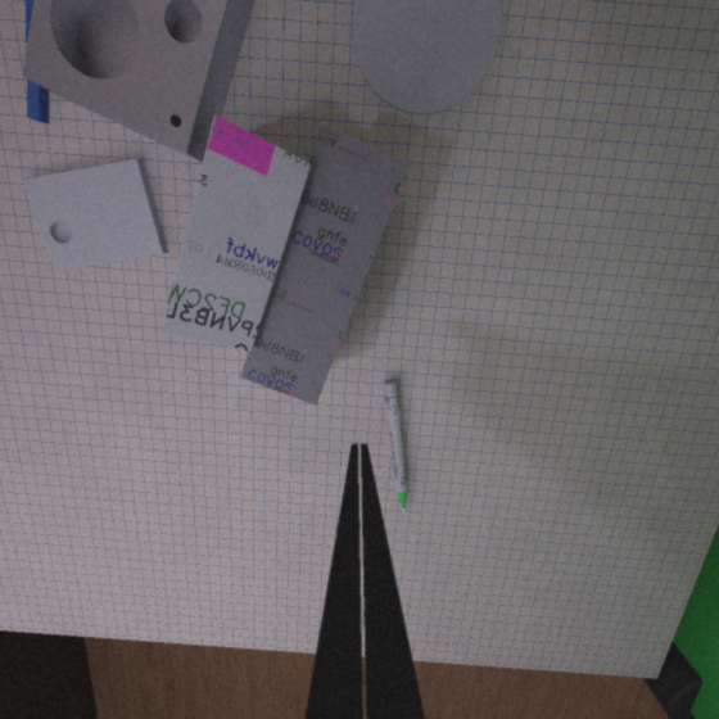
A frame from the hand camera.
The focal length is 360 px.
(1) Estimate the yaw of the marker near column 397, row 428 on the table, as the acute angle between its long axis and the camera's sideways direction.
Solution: 83 degrees.
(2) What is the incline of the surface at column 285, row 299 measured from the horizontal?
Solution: 0 degrees.
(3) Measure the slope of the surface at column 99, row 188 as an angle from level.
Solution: 0 degrees.
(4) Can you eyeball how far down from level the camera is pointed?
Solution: 75 degrees.
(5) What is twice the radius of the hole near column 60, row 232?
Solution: 1.6 centimetres.
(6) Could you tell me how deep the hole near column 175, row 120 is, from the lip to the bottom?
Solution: 1.0 centimetres.
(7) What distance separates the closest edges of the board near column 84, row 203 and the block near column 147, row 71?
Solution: 1.6 centimetres.
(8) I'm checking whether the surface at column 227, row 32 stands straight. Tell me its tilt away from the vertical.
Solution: 0 degrees.
